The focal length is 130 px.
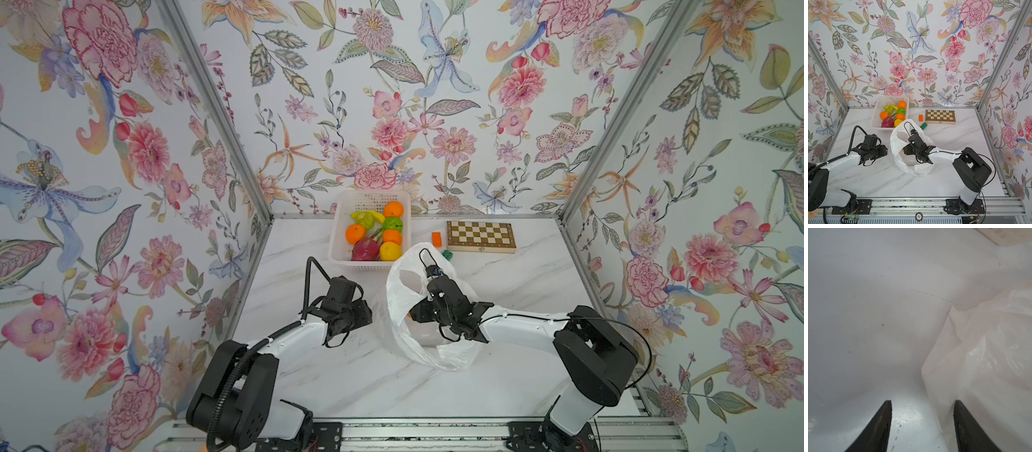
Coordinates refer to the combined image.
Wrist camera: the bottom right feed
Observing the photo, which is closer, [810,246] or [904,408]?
[810,246]

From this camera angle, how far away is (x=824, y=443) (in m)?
0.102

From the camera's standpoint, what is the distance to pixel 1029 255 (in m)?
0.193

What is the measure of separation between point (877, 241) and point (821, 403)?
132 mm

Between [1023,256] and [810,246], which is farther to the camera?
[1023,256]

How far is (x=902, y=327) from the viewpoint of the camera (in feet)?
0.393

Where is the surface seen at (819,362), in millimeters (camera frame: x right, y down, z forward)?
(-76, 16, 98)

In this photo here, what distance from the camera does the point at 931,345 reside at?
132 mm

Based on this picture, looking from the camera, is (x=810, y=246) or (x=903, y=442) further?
(x=903, y=442)

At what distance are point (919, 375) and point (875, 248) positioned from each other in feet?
0.381

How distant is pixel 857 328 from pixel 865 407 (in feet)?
0.210

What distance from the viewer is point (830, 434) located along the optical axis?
0.103 m

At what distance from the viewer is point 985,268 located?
157mm

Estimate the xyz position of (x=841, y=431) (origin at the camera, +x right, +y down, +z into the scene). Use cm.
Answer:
(-6.4, 7.0, 10.6)

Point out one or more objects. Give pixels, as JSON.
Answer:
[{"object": "thin translucent white plastic bag", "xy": [1018, 363]}]

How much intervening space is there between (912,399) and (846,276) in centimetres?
11.9

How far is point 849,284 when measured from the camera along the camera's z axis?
103mm

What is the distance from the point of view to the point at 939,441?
0.464ft
